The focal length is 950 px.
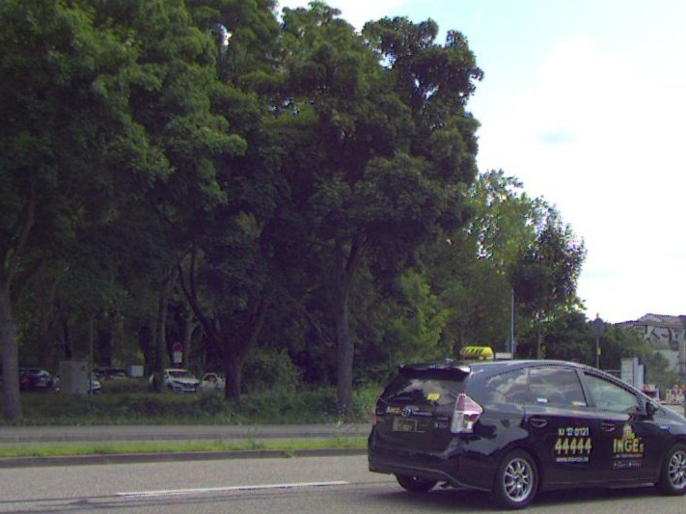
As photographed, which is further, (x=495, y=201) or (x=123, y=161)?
(x=495, y=201)

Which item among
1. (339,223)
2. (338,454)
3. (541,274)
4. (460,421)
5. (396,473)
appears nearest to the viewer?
(460,421)

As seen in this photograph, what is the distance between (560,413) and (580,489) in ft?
3.42

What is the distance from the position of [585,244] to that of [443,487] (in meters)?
24.5

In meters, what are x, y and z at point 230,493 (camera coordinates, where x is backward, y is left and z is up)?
(-9.90, 1.21, -2.41)

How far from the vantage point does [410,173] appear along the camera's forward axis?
85.2ft

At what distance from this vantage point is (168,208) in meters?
41.3

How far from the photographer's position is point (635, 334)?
75478 mm

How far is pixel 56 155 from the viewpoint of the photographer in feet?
73.0

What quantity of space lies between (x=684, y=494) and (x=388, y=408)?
361cm

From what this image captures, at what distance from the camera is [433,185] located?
25.9 m

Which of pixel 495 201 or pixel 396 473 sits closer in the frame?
pixel 396 473

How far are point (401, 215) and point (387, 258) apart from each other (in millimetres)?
5029

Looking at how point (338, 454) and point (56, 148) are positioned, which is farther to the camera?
point (56, 148)

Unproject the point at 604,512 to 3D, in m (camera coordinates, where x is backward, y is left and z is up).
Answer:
(-9.31, -2.59, -2.43)

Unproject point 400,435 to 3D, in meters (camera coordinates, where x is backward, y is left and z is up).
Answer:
(-10.03, -0.61, -1.83)

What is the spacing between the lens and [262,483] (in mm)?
10706

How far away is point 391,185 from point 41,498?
21418mm

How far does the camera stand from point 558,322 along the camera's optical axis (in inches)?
2926

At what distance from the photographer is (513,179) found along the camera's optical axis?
75.4 meters

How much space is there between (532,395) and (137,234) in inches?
723

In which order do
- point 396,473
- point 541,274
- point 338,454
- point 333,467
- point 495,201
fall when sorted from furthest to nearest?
point 495,201 > point 541,274 > point 338,454 > point 333,467 > point 396,473

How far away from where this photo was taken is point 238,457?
13.4 metres
